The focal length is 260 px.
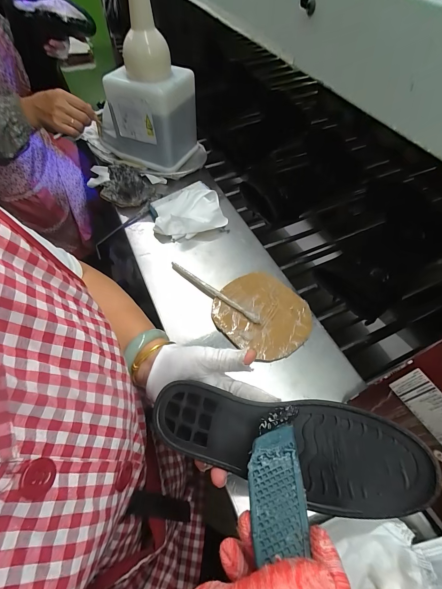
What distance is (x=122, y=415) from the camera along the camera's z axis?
0.777 ft

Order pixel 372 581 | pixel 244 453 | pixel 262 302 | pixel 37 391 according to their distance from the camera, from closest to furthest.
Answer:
pixel 37 391 < pixel 244 453 < pixel 372 581 < pixel 262 302

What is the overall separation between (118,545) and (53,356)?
0.843 feet

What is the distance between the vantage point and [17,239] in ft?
0.665

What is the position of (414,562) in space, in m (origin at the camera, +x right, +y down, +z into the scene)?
(0.175, 0.246, 0.242)

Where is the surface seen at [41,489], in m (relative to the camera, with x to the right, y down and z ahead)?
(-0.125, 0.135, 0.171)

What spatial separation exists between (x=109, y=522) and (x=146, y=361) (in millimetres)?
141

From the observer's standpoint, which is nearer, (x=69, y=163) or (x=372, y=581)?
(x=372, y=581)

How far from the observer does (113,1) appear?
3.422 feet

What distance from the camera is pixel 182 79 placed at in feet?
1.814

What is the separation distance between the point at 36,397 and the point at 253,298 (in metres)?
0.341

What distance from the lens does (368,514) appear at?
19.0cm

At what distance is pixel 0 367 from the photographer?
16.8 centimetres

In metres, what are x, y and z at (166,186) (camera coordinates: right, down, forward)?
(-0.135, -0.257, 0.640)

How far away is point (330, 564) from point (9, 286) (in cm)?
26.1

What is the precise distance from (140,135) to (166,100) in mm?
113

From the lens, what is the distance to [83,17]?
2.409ft

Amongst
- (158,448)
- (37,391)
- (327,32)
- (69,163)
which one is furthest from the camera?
(69,163)

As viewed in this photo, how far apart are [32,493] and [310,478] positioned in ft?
0.664

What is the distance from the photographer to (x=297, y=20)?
509 mm

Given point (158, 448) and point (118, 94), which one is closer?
point (158, 448)

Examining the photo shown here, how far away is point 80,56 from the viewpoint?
41.95 inches
